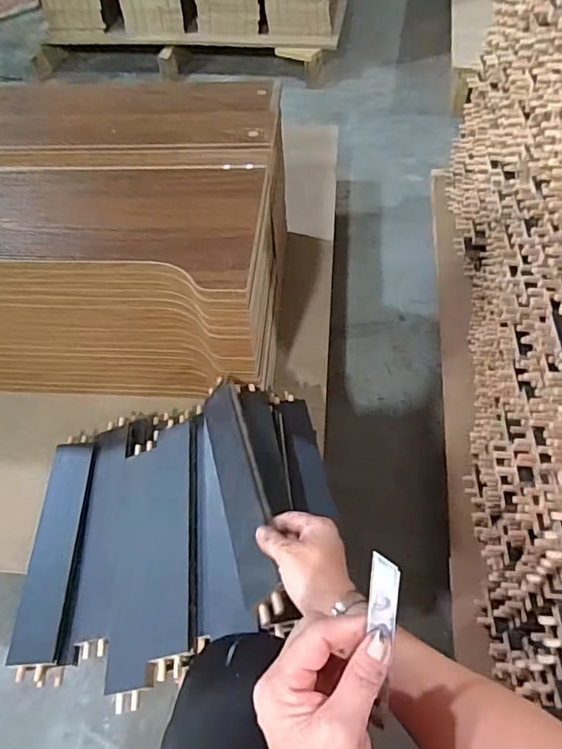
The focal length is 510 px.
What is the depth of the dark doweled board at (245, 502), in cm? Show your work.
Opposite edges: (218, 385), (265, 598)
Real size ~ 24.6 cm
Apparent size = sqrt((265 - 218)**2 + (598 - 385)**2) = 218 px
Distance = focal length * real size / apparent size = 510 * 24.6 / 218 = 57.6 cm
